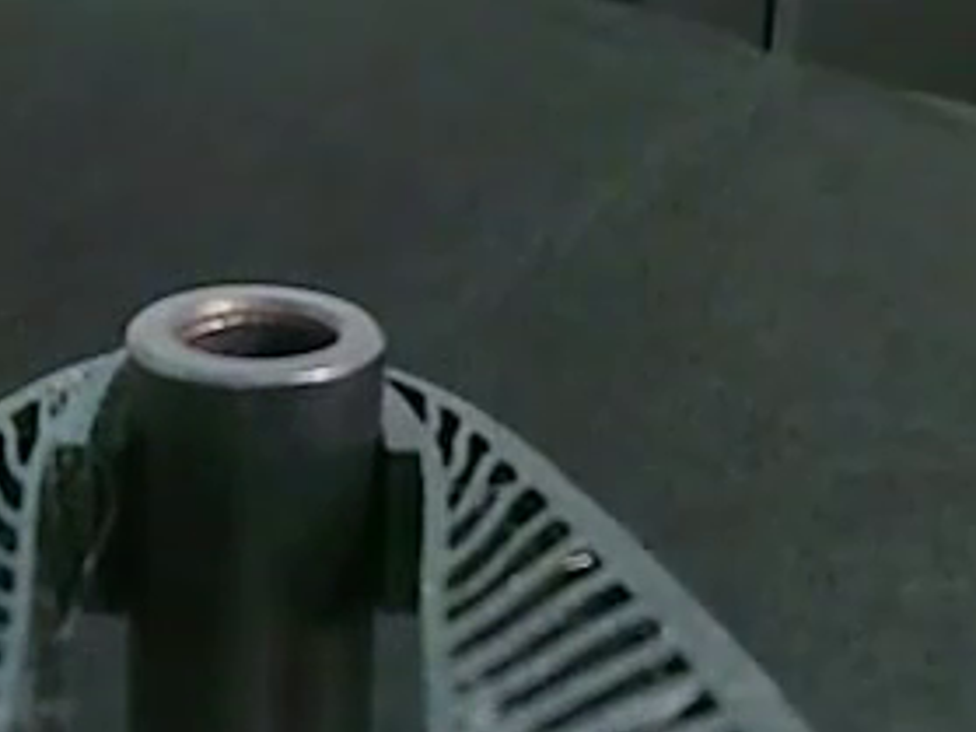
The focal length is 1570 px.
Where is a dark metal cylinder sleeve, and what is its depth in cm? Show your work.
Position in the image: (250, 383)
Opposite edges: (134, 556), (372, 556)
Span in the image = 372 − 134 = 238 px
Physical span ≈ 1.9 cm
Distance from the camera = focal length × physical span / span in the image = 1570 × 1.9 / 238 = 12.5 cm
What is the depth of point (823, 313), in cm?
37.3
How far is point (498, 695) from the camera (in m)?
0.09
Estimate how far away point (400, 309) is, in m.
0.37
